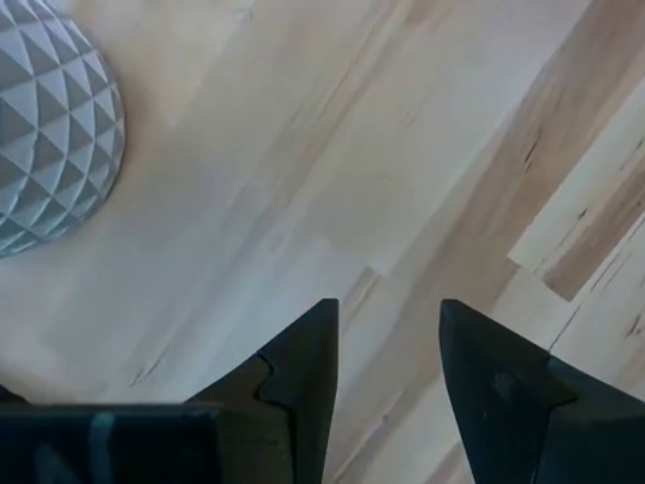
Query: Quick one: pixel (12, 308) or pixel (581, 113), which is farther out from the camera? Format: JSON
Result: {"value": "pixel (12, 308)"}
Query: Let me know the depth of pixel (430, 116). Answer in centimeters. Format: JSON
Result: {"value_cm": 21.8}
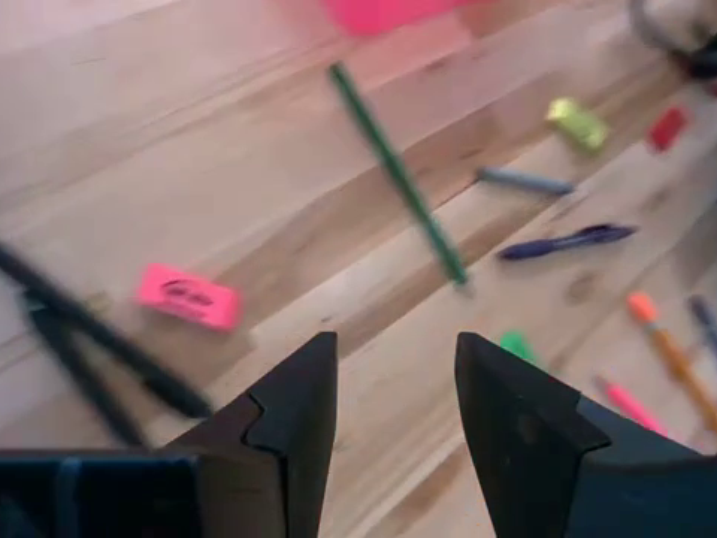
Query: Quick one: pixel (268, 186) or pixel (499, 319), which is farther out from the camera? Format: JSON
Result: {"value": "pixel (499, 319)"}
Query: Let me know the depth of pixel (184, 271). Answer in centimeters. Format: JSON
Result: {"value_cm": 25.5}
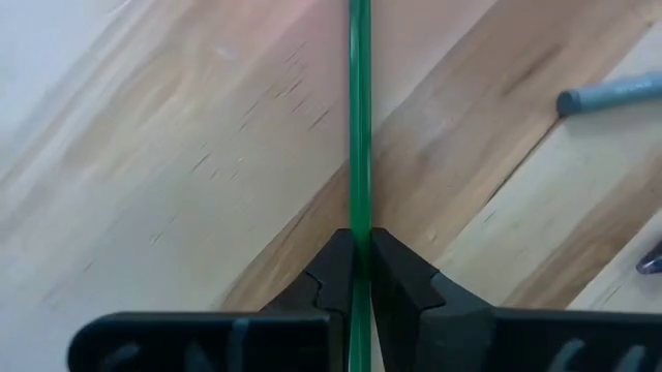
Query: Let me know the depth of pixel (370, 121). Answer in centimeters. Format: JSON
Result: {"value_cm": 9.7}
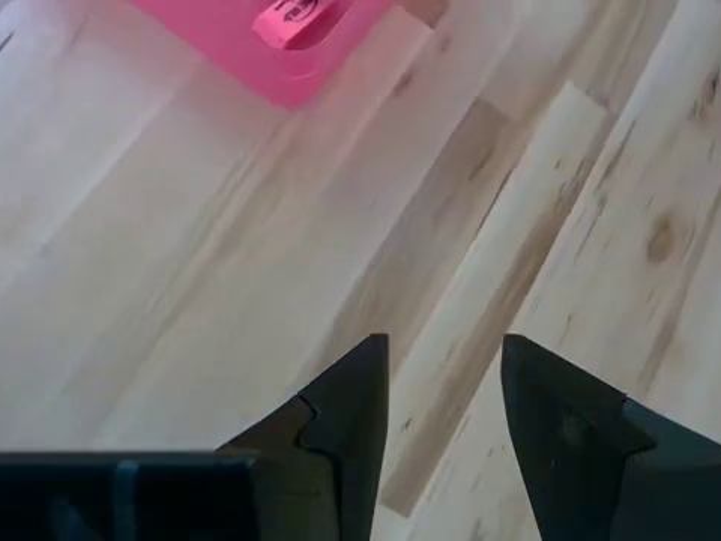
Query: Let me know the depth of pixel (114, 203). Answer in centimeters. Format: JSON
Result: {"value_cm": 25.7}
